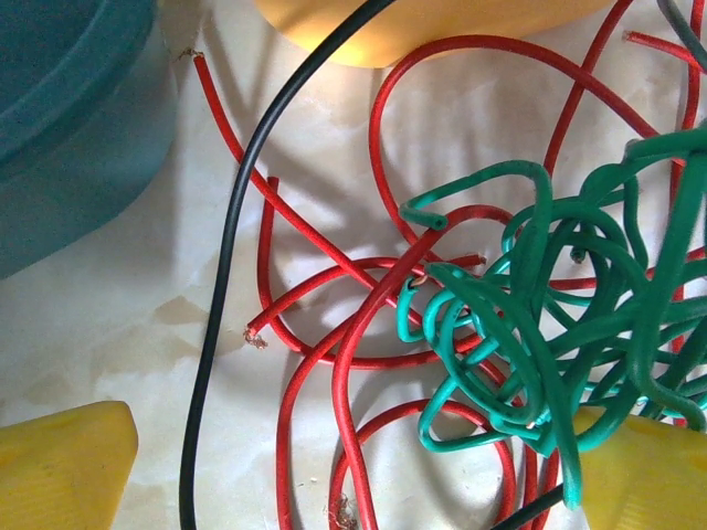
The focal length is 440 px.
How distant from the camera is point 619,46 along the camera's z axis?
6.11 inches

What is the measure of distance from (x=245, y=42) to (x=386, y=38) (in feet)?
0.141

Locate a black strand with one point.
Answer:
[222, 298]

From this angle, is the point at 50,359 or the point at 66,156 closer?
the point at 66,156

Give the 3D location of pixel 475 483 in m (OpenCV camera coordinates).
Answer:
(0.037, 0.061, 0.123)

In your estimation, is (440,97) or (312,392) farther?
(440,97)

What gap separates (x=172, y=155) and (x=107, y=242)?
0.099ft

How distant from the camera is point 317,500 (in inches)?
4.55

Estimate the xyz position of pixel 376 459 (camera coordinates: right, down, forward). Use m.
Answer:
(0.008, 0.053, 0.120)

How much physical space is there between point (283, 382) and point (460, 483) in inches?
2.28

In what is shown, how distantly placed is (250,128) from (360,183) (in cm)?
3.6

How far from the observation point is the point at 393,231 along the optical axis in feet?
0.428

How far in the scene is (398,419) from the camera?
122 millimetres

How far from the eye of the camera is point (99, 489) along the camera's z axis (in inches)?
3.26

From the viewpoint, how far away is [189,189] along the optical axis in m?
0.122

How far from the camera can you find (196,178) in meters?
0.123

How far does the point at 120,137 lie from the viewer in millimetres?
80

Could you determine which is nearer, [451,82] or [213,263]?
[213,263]
